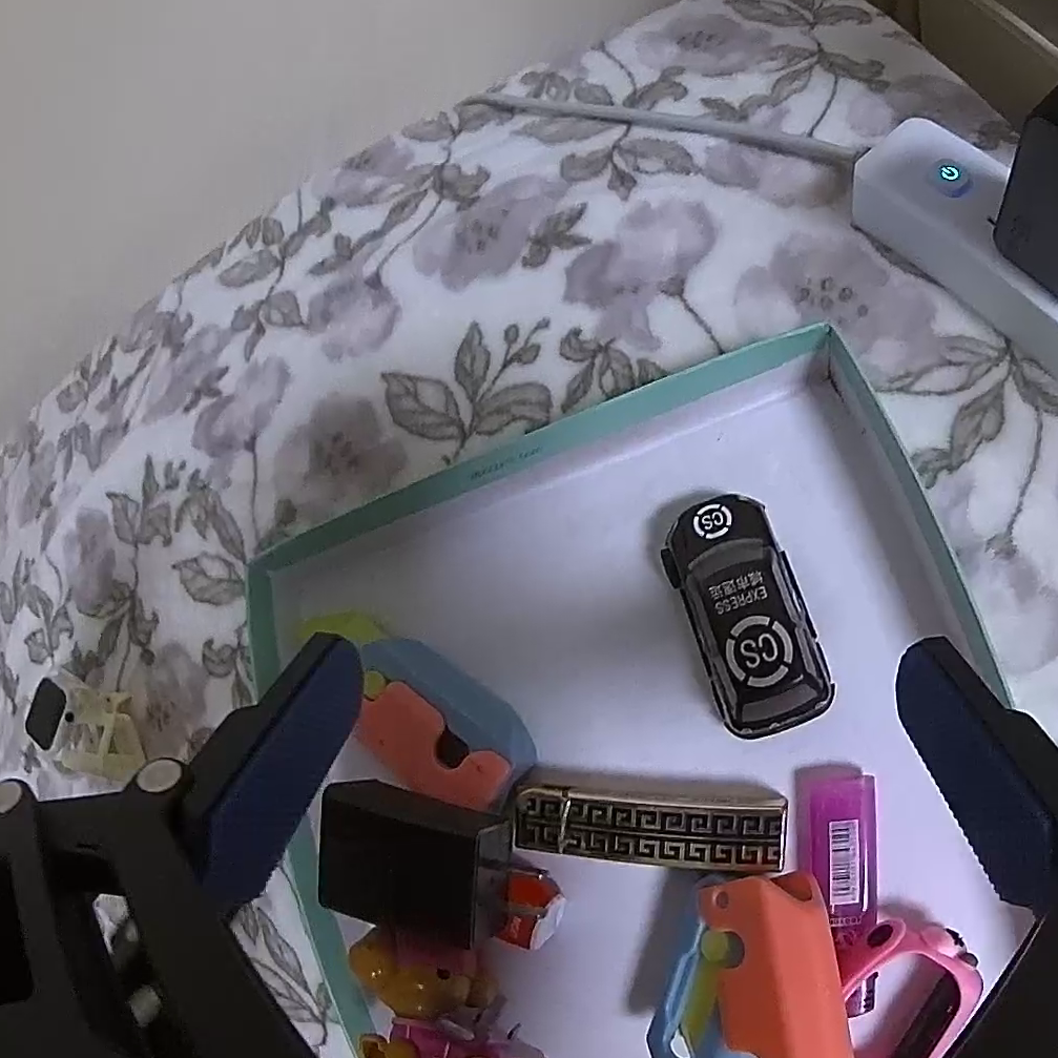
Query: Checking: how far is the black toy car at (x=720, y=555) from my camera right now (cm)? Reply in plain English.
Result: Seen from the camera, the black toy car at (x=720, y=555) lies at a depth of 18.4cm.
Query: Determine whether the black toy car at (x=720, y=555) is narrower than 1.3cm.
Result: no
